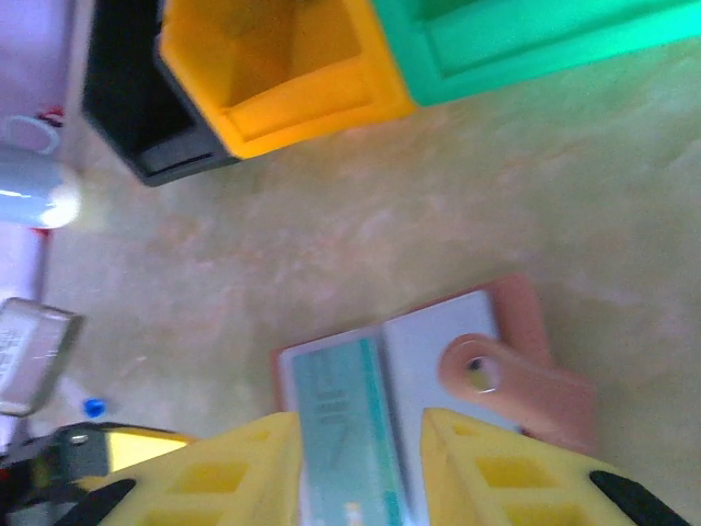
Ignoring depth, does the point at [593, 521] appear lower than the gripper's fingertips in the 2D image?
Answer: Yes
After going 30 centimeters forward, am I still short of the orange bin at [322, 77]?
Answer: No
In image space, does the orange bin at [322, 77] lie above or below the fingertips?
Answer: Above
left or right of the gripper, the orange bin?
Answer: Left
